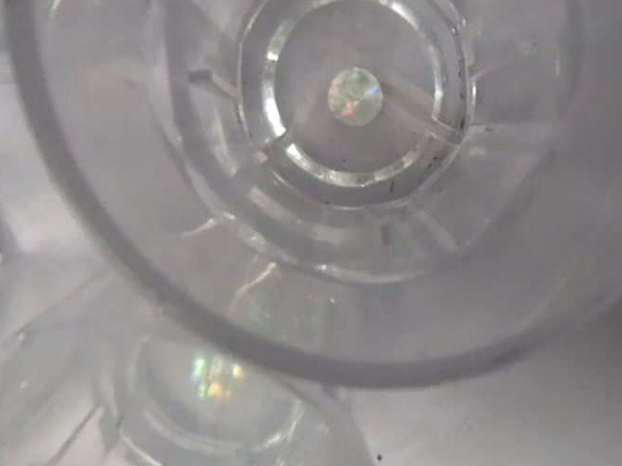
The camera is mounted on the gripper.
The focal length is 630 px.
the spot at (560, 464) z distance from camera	16 cm.
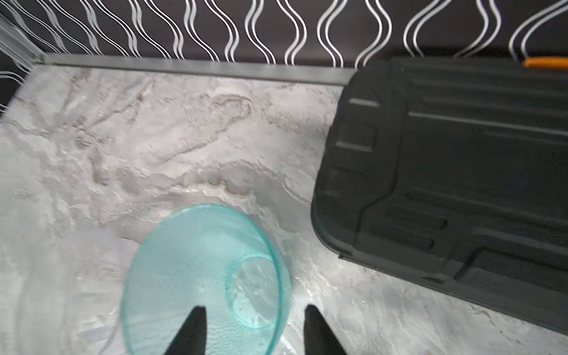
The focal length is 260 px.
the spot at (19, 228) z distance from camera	27 cm.
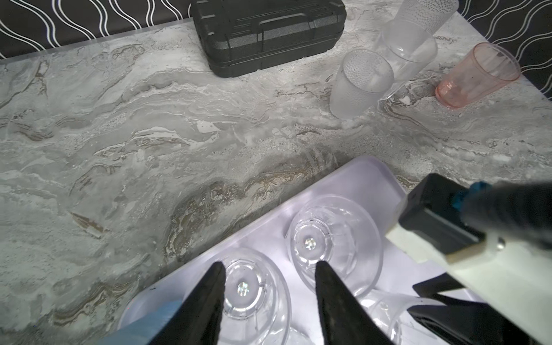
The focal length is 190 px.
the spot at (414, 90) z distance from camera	36 cm.
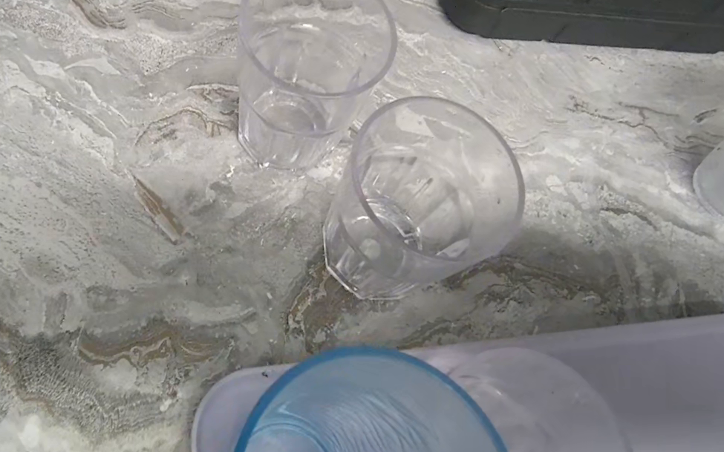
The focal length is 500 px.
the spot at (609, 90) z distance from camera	45 cm.
